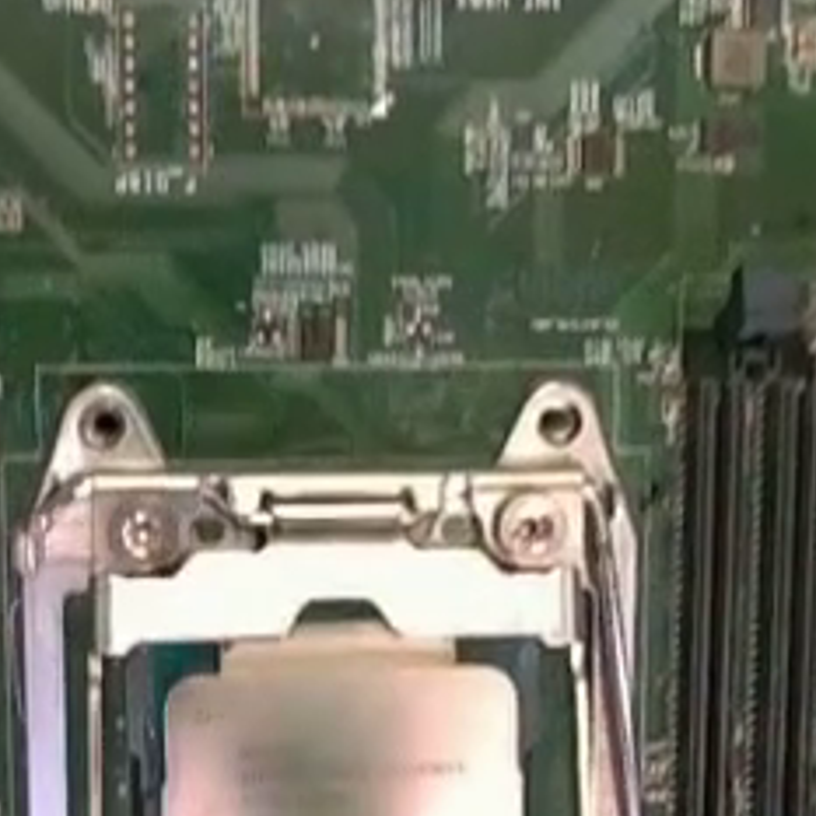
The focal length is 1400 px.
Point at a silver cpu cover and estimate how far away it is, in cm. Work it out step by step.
Position in the image: (337, 800)
Edges: (27, 758), (637, 754)
Size in pixels = √((637 − 27)² + (758 − 754)²) = 610 px
Physical size ≈ 7.6 cm
Depth = focal length × physical size / size in pixels = 1400 × 7.6 / 610 = 17.4 cm
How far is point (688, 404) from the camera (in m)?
0.171
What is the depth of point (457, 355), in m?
0.171
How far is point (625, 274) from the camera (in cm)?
17.1
